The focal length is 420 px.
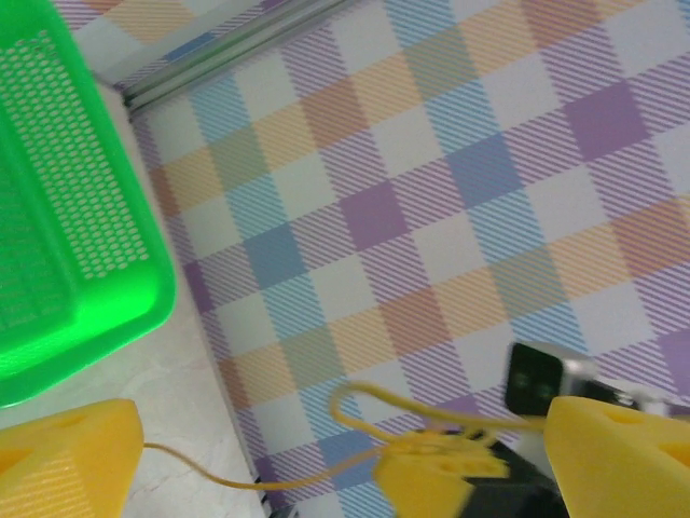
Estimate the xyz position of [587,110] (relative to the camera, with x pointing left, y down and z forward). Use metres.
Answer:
(-0.351, -0.211, 0.592)

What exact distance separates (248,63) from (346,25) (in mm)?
169

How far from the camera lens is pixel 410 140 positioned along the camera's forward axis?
64.4 centimetres

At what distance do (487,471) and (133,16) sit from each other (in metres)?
0.651

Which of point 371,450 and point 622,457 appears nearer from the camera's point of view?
point 622,457

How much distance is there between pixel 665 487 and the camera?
0.061 meters

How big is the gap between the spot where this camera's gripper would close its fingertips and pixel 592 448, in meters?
0.049

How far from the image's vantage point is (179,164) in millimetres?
721

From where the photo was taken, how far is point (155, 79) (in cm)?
68.8

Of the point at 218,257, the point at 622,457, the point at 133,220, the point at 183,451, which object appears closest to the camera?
the point at 622,457

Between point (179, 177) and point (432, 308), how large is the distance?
0.474 meters

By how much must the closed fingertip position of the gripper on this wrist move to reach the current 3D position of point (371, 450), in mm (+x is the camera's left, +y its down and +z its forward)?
(-51, 267, 578)

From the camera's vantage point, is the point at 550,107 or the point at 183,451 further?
the point at 550,107

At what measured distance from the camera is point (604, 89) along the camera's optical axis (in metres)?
0.587

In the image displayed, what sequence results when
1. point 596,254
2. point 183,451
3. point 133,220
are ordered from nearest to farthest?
point 133,220 < point 183,451 < point 596,254

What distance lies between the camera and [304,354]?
68.9 centimetres

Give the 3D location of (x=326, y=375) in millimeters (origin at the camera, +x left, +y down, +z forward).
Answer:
(21, 185, 684)

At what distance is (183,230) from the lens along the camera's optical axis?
2.374 ft

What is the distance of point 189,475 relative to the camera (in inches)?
19.52

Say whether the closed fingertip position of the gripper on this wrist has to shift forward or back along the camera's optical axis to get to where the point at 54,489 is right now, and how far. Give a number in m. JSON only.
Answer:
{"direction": "back", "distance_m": 0.025}

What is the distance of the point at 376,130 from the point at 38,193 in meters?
0.450

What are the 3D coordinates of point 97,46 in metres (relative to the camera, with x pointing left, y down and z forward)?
(0.336, -0.297, 0.583)

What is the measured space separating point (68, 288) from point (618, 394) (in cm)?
46.6

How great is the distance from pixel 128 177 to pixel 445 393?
1.718 feet

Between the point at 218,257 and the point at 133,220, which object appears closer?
the point at 133,220

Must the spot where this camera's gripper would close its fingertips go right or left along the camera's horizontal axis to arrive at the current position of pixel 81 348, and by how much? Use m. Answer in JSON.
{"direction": "left", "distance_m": 0.188}

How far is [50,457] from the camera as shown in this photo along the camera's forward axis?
0.220 ft
